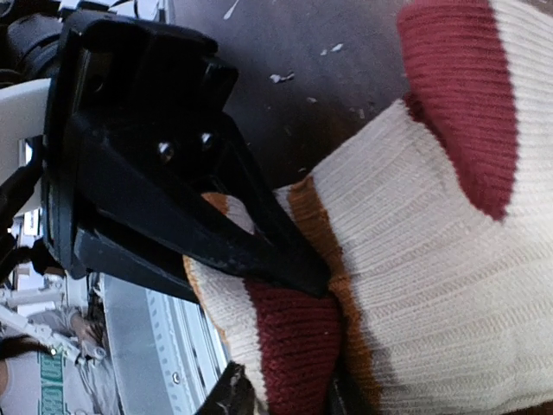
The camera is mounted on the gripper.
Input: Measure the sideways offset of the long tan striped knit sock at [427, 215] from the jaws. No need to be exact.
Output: Right by 4 centimetres.
